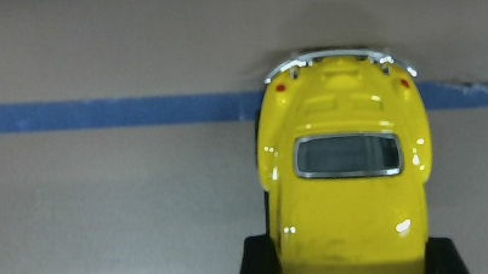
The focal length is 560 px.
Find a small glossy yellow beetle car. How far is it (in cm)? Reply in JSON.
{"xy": [344, 141], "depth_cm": 14.0}
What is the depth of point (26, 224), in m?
0.187
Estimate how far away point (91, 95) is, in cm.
16.5
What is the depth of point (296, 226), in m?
0.135
